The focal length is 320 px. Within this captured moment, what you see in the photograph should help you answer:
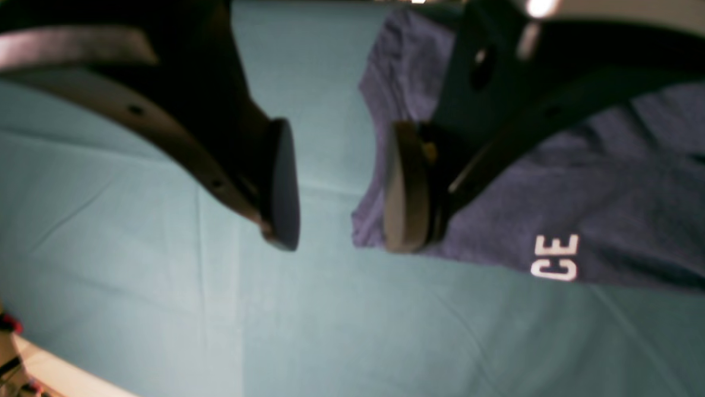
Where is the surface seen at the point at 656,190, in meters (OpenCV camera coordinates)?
(0.224, -0.006, 0.243)

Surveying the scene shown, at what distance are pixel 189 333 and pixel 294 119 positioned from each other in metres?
0.389

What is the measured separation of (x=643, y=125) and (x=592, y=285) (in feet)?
0.484

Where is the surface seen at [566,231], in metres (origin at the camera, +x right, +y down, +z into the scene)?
(0.182, 0.028, 0.280)

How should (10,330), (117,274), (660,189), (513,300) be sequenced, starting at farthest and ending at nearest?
(10,330)
(117,274)
(513,300)
(660,189)

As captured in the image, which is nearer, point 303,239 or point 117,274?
point 303,239

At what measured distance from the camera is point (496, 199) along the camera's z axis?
28.4 cm

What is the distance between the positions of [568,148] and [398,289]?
0.209 meters

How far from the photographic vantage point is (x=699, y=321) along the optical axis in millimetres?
279

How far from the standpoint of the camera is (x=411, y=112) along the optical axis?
280 millimetres

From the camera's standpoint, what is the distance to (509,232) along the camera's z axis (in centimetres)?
29.1

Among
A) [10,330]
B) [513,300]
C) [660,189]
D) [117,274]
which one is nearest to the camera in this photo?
[660,189]

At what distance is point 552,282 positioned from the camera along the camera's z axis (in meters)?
0.307

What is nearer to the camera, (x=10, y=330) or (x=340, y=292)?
(x=340, y=292)

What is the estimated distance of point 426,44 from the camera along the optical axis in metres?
0.259

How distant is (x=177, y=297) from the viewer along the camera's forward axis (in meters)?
0.475

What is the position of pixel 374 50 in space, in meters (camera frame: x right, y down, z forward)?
(0.019, -0.126, 0.274)

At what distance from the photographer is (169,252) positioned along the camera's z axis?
450mm

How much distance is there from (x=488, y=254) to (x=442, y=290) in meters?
0.069

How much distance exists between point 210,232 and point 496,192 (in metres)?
0.345

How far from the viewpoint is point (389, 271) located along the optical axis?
354mm

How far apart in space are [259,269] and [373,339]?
17.0 centimetres
